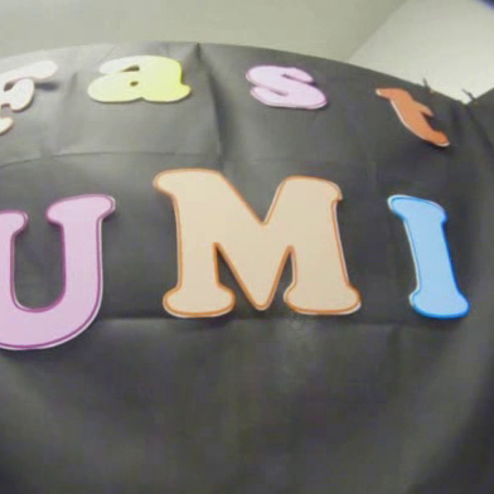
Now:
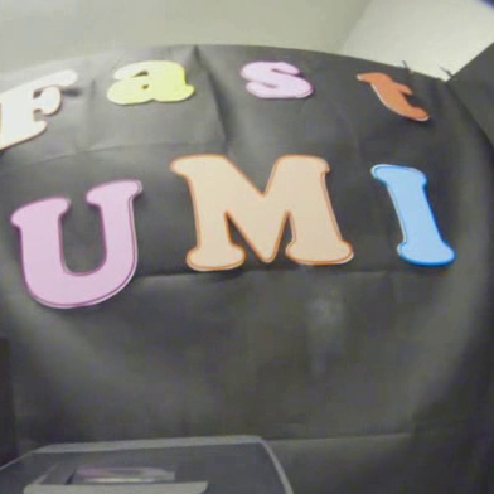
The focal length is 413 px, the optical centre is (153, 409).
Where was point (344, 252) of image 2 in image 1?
[351, 300]
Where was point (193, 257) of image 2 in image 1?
[171, 299]
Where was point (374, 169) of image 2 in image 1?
[391, 200]
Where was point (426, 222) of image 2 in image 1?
[442, 267]
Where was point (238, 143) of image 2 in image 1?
[237, 157]
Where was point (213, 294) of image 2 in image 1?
[192, 345]
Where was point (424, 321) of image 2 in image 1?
[429, 385]
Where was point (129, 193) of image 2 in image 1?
[98, 212]
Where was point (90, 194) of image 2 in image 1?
[52, 210]
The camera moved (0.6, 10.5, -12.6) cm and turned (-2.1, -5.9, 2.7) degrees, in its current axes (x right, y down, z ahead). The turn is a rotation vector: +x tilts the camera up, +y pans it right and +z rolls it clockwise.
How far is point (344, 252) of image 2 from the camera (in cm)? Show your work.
In image 1: (351, 300)
Lens distortion: too large to triangulate
Depth ≈ 69.4 cm
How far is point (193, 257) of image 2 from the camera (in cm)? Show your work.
In image 1: (171, 299)
Lens distortion: too large to triangulate
Depth ≈ 73.3 cm
